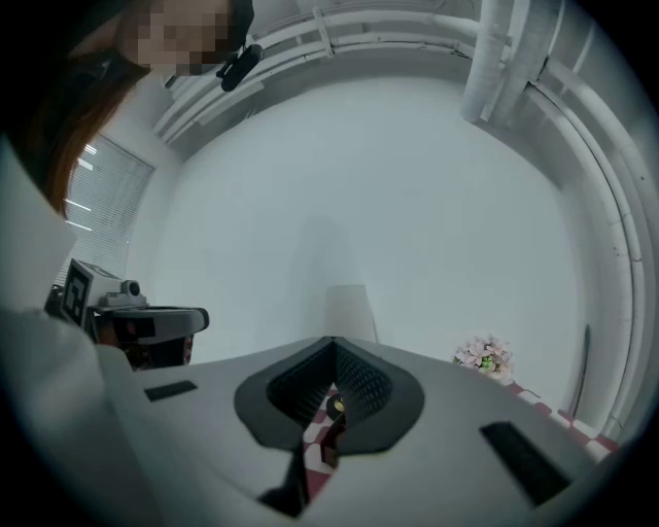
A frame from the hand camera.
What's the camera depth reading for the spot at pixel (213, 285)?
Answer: Roughly 712 millimetres
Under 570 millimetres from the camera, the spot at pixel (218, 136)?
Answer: No
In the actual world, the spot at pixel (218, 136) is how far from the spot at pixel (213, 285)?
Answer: Roughly 1526 millimetres
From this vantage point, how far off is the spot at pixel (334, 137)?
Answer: Roughly 689 millimetres
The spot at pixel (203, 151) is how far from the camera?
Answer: Roughly 1131 millimetres
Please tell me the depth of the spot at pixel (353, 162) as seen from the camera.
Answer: Roughly 629 millimetres
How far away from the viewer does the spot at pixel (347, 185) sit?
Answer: Roughly 614 millimetres
